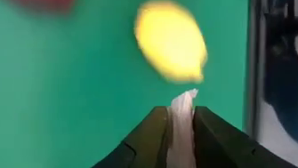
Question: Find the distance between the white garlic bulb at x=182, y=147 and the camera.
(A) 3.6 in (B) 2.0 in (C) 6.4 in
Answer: (A)

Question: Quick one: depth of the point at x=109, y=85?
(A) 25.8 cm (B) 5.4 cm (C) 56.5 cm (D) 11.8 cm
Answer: (A)

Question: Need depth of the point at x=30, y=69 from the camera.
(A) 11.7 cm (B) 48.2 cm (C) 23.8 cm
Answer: (C)

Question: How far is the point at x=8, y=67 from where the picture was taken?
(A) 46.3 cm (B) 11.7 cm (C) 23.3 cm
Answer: (C)

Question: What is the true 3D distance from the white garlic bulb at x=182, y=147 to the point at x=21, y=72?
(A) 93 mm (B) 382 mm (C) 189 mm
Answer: (C)

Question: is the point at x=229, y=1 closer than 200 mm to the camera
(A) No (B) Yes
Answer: (A)

